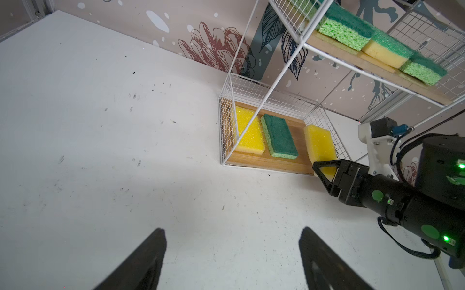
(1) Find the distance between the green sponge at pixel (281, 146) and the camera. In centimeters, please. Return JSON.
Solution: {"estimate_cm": 39.0}
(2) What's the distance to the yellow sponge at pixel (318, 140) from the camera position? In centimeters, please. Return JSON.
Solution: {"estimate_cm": 38.5}
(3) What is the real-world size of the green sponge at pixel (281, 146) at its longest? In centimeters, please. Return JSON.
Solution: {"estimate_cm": 12.1}
